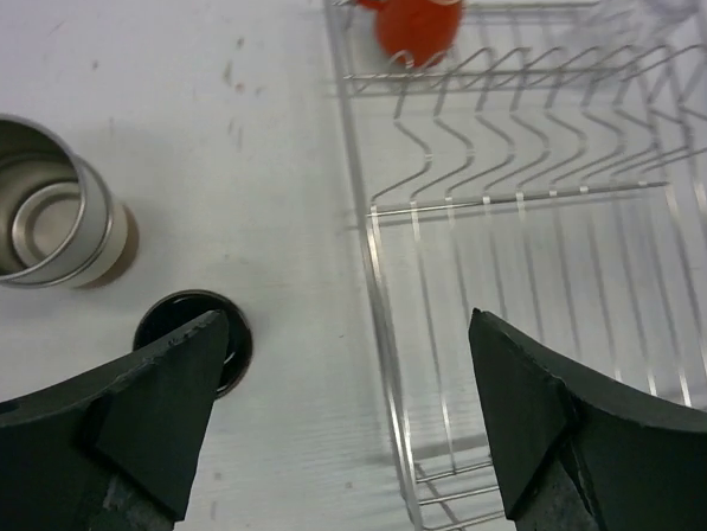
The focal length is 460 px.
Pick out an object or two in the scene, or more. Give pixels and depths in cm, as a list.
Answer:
- dark blue mug (166, 320): 26.1 cm
- cream-and-brown tumbler (49, 221): 28.7 cm

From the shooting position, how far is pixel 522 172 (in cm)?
39.3

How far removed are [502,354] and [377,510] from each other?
272 millimetres

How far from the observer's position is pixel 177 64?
354 mm

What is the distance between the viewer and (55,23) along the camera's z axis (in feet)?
1.12

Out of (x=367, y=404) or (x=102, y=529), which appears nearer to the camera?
(x=102, y=529)

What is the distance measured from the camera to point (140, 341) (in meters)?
0.26

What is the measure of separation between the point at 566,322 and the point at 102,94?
15.97 inches

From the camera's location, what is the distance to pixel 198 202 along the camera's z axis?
344 millimetres

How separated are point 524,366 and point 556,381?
1.6 cm

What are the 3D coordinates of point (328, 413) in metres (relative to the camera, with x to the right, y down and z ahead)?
(-0.018, 0.109, 0.342)

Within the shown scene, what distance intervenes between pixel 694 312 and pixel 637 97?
20.7 centimetres

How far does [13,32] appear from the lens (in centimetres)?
33.6

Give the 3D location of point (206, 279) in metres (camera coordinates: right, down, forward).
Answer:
(-0.106, 0.010, 0.338)

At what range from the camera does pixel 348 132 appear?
0.37 meters

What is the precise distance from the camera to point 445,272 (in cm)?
37.0

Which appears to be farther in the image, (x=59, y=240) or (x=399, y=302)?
(x=399, y=302)
